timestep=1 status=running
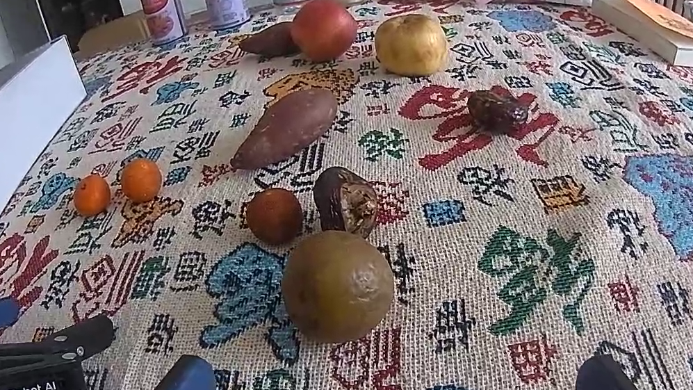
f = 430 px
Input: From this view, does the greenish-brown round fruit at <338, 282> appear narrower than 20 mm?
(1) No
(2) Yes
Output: (1)
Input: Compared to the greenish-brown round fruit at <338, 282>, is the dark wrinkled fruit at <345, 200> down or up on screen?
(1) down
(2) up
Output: (2)
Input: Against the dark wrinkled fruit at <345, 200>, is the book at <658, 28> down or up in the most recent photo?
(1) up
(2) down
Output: (1)
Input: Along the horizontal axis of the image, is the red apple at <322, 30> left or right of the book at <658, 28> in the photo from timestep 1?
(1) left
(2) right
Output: (1)
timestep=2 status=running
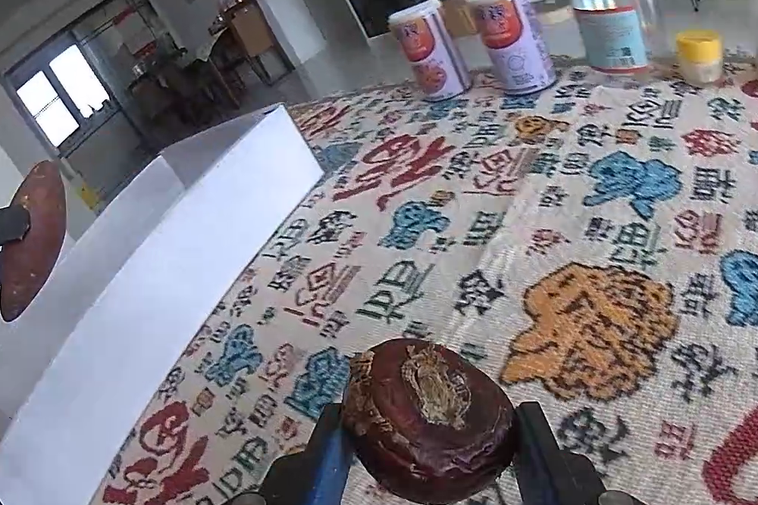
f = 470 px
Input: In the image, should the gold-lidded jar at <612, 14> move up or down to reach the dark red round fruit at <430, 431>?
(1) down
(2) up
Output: (1)
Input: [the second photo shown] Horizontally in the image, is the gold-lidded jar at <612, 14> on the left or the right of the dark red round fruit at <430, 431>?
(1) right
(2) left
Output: (1)
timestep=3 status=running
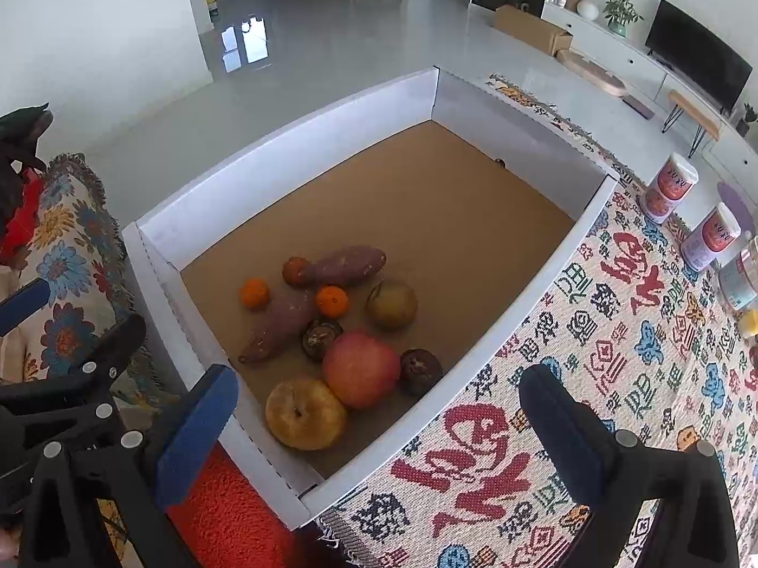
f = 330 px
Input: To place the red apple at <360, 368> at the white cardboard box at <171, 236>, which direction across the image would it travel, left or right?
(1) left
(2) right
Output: (1)
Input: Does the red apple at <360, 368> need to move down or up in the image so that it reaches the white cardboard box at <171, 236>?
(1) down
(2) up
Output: (2)
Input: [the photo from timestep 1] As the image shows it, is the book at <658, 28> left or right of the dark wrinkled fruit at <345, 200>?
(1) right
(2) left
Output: (1)
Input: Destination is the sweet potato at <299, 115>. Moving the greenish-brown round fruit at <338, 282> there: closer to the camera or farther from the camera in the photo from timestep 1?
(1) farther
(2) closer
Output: (1)
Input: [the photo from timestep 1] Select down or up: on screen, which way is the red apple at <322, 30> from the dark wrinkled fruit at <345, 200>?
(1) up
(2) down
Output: (1)
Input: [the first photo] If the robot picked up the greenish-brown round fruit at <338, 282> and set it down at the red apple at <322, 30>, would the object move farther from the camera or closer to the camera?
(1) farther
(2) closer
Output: (1)
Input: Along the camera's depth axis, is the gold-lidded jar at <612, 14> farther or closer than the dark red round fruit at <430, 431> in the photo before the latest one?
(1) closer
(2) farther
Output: (2)
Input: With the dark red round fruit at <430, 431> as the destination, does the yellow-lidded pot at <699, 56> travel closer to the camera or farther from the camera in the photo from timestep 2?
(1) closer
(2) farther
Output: (1)
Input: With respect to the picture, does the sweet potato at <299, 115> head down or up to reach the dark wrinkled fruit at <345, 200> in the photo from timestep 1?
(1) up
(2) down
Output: (2)
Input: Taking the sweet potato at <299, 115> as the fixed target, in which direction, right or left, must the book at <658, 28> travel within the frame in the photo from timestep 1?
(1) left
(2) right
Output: (1)
